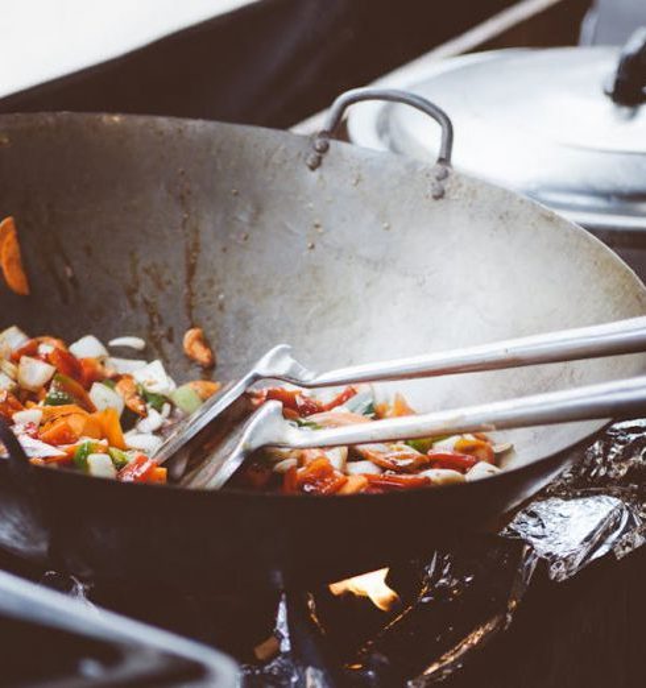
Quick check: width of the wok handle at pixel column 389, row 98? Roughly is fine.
10 cm
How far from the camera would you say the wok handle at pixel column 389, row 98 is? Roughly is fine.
104 cm
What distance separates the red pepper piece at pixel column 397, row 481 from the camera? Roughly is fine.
97 cm
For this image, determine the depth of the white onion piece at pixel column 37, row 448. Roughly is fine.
96 cm
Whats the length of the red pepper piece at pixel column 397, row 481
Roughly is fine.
4 cm
